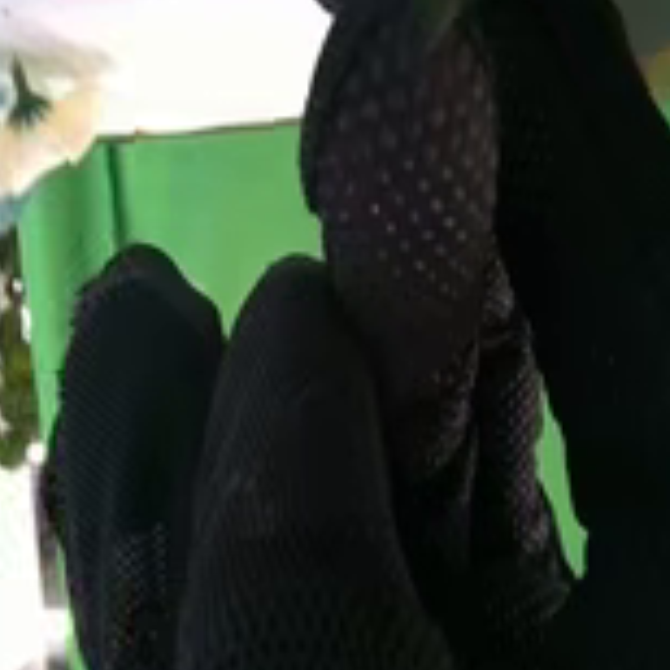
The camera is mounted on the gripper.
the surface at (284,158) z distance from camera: 114.7 centimeters
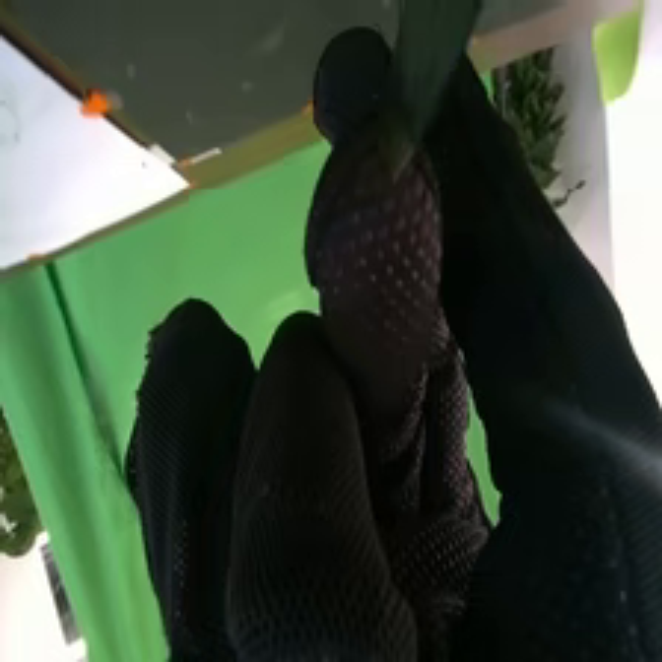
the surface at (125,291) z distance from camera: 116.2 centimeters
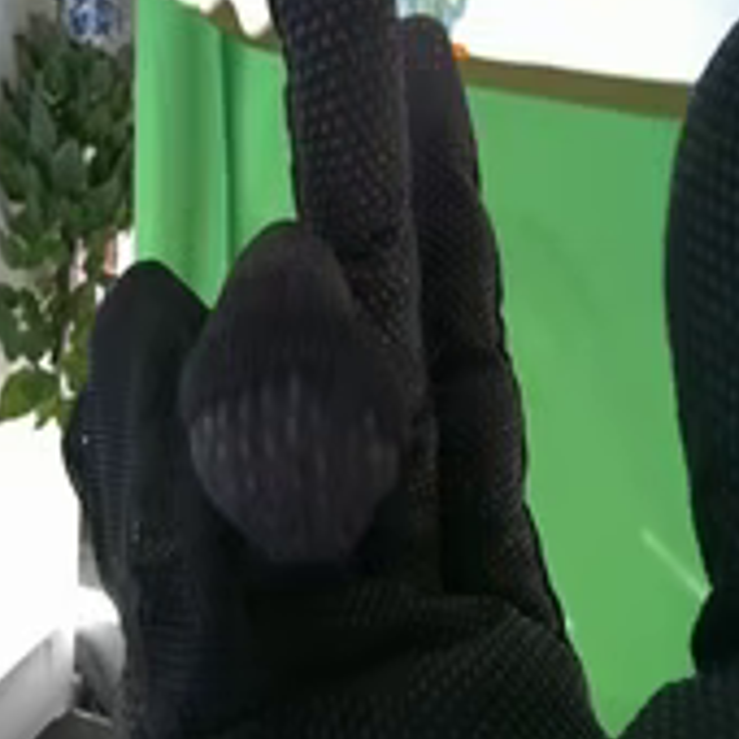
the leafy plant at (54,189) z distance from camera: 254.7 centimeters
